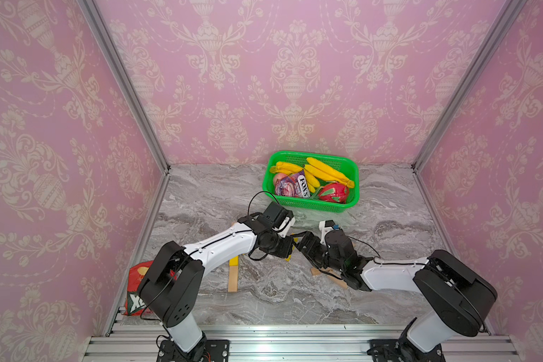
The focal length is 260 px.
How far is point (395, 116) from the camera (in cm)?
105.2
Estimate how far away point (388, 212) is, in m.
1.066
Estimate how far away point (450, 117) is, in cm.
101.6
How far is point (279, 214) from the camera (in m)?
0.724
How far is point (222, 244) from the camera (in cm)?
55.2
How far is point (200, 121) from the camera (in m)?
1.077
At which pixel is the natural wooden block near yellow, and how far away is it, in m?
(232, 286), 0.873 m
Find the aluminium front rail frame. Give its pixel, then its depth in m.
(335, 358), 0.749 m
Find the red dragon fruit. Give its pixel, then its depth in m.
(333, 192), 1.017 m
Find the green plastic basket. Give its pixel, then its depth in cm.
(348, 166), 113.3 cm
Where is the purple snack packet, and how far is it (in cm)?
(295, 184), 106.2 cm
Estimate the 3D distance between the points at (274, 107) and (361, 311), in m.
0.782
